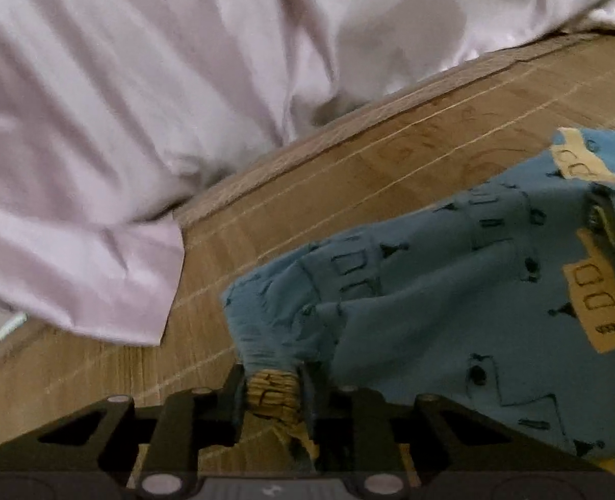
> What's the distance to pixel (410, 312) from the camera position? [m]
About 0.154 meters from the camera.
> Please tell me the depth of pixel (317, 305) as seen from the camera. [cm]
It's 17.0 centimeters away.
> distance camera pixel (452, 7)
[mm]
343 millimeters from the camera.
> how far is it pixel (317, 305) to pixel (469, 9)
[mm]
Just about 413 millimeters.
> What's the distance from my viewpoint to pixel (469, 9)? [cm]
That's 35.5 centimeters.
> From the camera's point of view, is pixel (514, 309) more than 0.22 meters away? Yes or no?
No.
